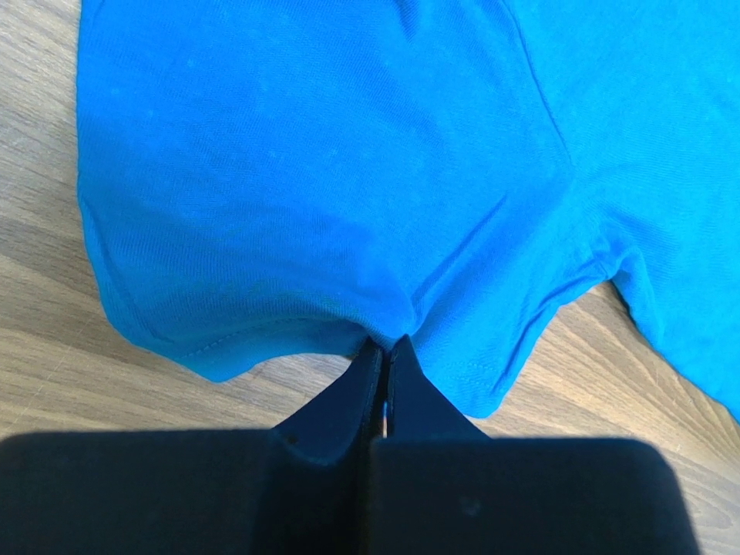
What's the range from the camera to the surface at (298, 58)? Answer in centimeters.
About 13.5 centimetres.
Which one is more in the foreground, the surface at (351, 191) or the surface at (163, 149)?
The surface at (163, 149).
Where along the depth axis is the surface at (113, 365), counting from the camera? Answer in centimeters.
About 14.9 centimetres.
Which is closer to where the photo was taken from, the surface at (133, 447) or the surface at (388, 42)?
The surface at (133, 447).
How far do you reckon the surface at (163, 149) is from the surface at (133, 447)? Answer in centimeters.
About 11.2 centimetres.
